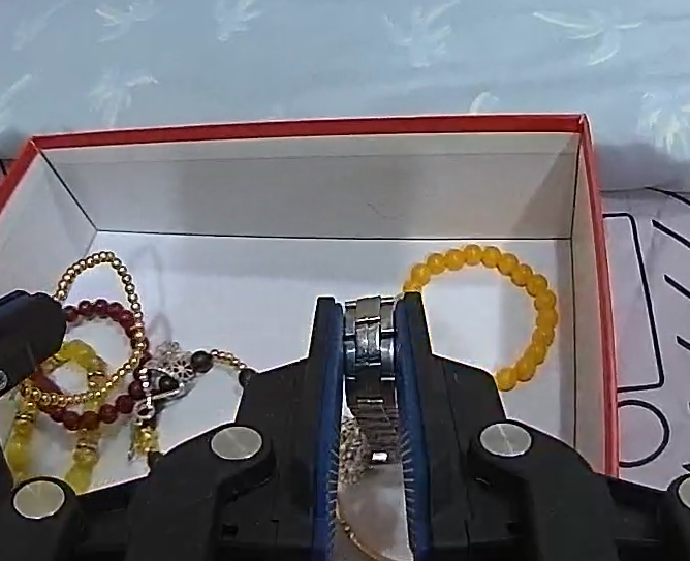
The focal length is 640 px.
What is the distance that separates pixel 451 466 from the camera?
0.08 meters

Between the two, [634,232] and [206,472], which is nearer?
[206,472]

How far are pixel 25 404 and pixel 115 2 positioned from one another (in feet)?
0.83

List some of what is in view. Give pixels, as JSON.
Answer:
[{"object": "silver metal watch band", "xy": [372, 345]}, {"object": "gold chain", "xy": [98, 268]}]

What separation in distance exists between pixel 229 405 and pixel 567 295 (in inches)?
5.17

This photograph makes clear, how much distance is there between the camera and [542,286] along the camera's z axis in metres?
0.23

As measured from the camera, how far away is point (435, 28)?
11.11 inches

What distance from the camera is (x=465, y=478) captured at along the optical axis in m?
0.08

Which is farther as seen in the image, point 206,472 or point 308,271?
point 308,271

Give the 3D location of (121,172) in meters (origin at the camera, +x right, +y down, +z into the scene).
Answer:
(-0.096, -0.044, 0.259)

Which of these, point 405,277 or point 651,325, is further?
point 405,277

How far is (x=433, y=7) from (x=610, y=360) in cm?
21.1

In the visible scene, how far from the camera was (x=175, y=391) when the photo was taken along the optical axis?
241 millimetres

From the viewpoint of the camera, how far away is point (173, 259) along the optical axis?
28.1 centimetres

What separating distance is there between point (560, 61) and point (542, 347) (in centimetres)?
12.5

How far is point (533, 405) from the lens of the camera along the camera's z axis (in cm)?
21.0

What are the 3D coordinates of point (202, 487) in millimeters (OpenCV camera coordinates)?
(-17, 25, 73)

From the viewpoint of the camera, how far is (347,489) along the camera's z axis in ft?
0.68
